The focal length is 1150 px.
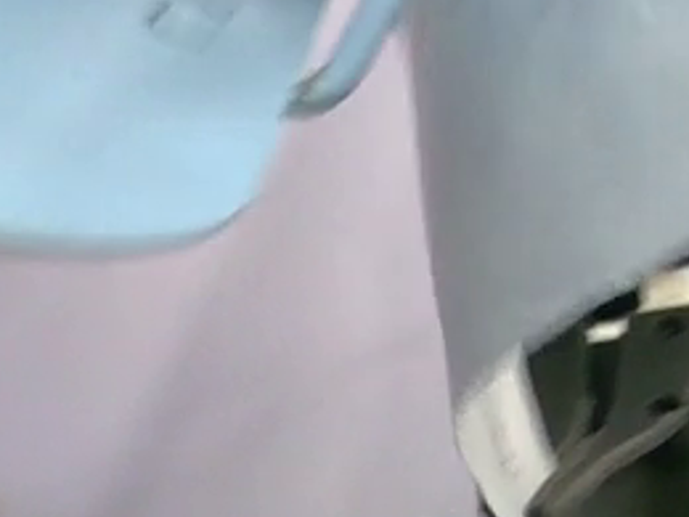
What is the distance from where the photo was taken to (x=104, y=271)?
0.711 m

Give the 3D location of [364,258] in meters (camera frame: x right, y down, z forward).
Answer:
(0.009, 0.001, 0.662)

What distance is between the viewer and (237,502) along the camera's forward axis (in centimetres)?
69.3

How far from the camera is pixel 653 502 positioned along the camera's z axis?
0.880 ft

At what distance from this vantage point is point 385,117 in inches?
25.77

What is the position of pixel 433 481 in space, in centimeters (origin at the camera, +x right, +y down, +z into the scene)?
(4.9, 12.6, 65.8)

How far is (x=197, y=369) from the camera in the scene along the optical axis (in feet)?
2.284

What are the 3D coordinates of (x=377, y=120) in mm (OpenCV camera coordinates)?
(15, -74, 656)

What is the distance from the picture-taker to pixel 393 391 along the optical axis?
66.1cm

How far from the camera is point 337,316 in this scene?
668 mm

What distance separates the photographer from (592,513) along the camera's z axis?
23.1cm

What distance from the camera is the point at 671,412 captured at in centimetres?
27.4
